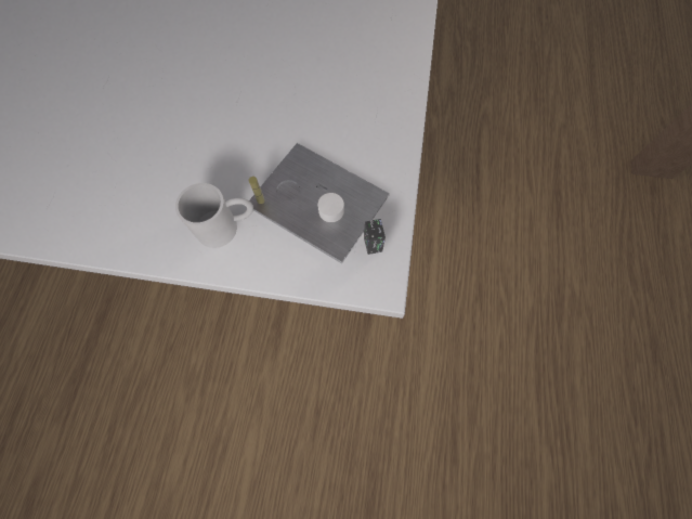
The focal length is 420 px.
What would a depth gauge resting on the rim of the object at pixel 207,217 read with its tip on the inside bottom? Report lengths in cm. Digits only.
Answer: 7.9
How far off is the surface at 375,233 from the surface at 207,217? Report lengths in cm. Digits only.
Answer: 28.7
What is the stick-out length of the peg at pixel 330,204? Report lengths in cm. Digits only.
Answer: 2.4
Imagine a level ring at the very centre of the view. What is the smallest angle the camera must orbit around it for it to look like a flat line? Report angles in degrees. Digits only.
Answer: 69
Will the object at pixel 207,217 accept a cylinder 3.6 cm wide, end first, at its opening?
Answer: yes
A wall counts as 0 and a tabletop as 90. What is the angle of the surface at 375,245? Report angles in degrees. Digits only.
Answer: 0
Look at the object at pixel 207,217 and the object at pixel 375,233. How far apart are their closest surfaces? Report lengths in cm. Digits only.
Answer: 18.0
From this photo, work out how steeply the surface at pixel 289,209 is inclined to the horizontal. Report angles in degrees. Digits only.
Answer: 0
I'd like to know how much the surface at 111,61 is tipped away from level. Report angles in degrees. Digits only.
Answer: 0
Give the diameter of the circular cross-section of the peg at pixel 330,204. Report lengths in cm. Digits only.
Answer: 4.2
